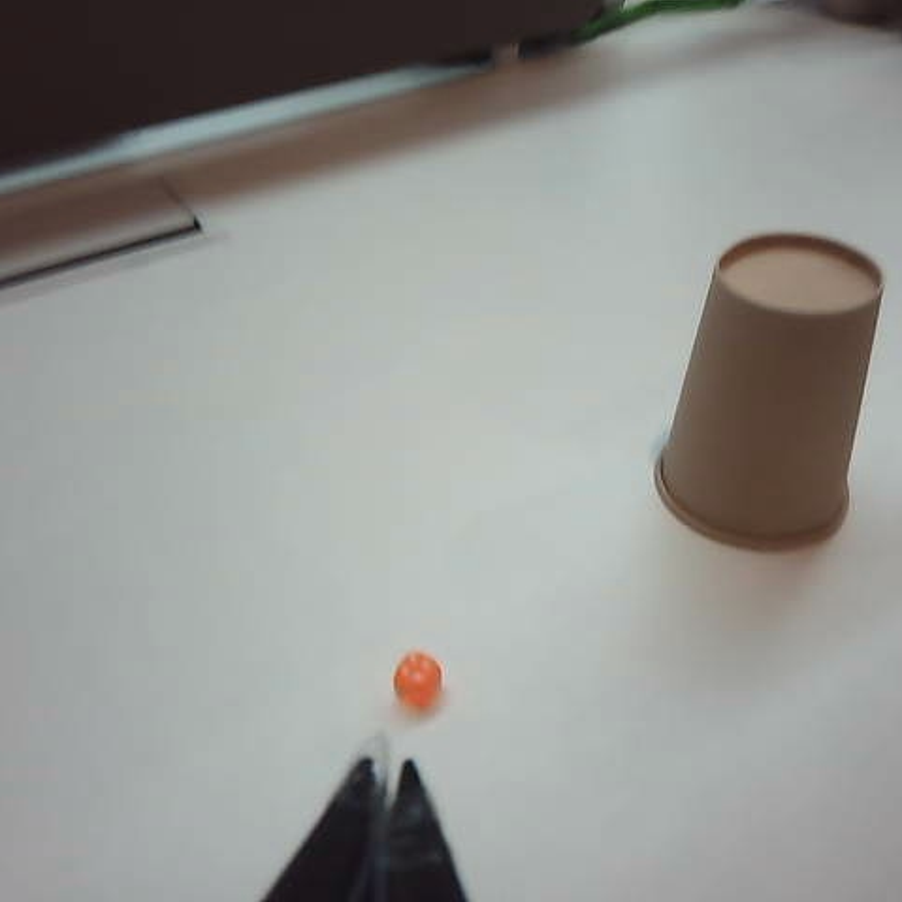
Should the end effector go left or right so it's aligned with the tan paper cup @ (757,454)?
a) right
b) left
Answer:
a
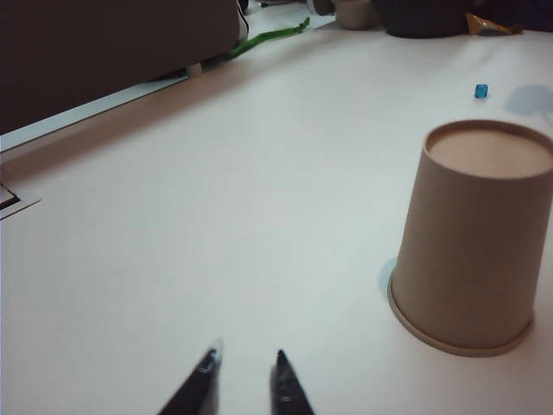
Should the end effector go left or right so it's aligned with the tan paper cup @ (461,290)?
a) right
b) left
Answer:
a
